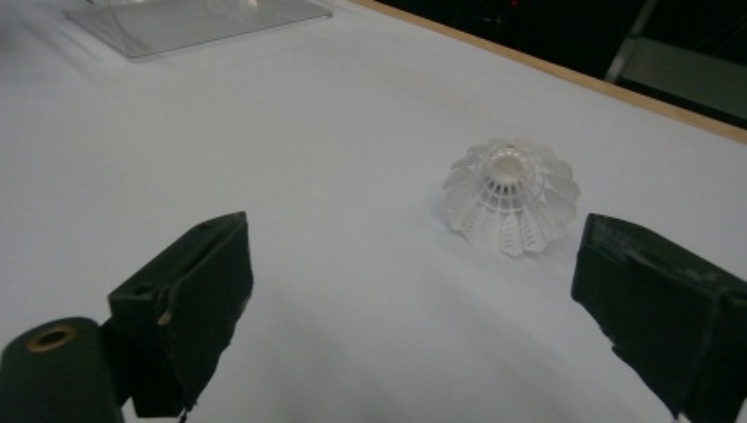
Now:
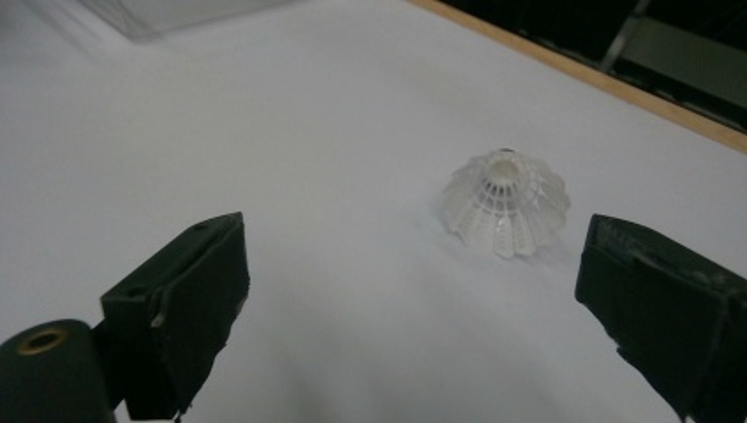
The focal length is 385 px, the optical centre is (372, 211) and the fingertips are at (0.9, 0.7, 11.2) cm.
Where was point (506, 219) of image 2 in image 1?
[512, 217]
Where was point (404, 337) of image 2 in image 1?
[405, 340]
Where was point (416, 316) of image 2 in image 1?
[418, 317]
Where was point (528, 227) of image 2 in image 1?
[536, 224]
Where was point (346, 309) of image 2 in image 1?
[342, 311]
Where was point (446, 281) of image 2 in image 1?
[450, 280]
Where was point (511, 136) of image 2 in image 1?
[513, 135]
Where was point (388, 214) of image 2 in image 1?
[387, 214]
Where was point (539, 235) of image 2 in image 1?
[549, 230]
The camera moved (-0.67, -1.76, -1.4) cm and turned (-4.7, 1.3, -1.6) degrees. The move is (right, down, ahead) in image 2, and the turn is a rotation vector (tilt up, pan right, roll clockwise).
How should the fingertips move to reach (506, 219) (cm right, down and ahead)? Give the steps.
Same point in image 1: (512, 217)
Lens distortion: small
Corrected for the turn = (512, 217) rotated by (4.7, -1.3, 1.6) degrees = (503, 189)
Shift in y = 189 − 219 = -30 px
Pixels from centre = 189 − 211 = -22 px
Depth = (focal length × move down − pixels from centre × move ahead) / shift = (385 × (-1.76) − (-22) × (-1.4)) / (-30) = (-677.6 − 30.8) / (-30) = -708.4 / (-30) = 23.6 cm
Right of the camera = (x − centre x) × depth / focal length = (506 − 372) × 23.6 / 385 = 8.2 cm
Down from the camera = (y − centre y) × depth / focal length = (219 − 211) × 23.6 / 385 = 0.5 cm
Offset = (right, down, depth) − fingertips = (8.2, 0.5, 23.6) − (0.9, 0.7, 11.2) = (7.3, -0.2, 12.4) cm
Between the fingers? no
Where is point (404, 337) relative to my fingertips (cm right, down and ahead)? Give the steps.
Same point in image 1: (405, 340)
Lens distortion: small
Corrected for the turn = (405, 340) rotated by (4.7, -1.3, 1.6) degrees = (392, 306)
Shift in y = 306 − 337 = -31 px
Pixels from centre = 306 − 211 = 95 px
Depth = (focal length × move down − pixels from centre × move ahead) / shift = (385 × (-1.76) − 95 × (-1.4)) / (-31) = (-677.6 − (-133)) / (-31) = -544.6 / (-31) = 17.6 cm
Right of the camera = (x − centre x) × depth / focal length = (404 − 372) × 17.6 / 385 = 1.5 cm
Down from the camera = (y − centre y) × depth / focal length = (337 − 211) × 17.6 / 385 = 5.8 cm
Offset = (right, down, depth) − fingertips = (1.5, 5.8, 17.6) − (0.9, 0.7, 11.2) = (0.6, 5.1, 6.4) cm
Between the fingers? no
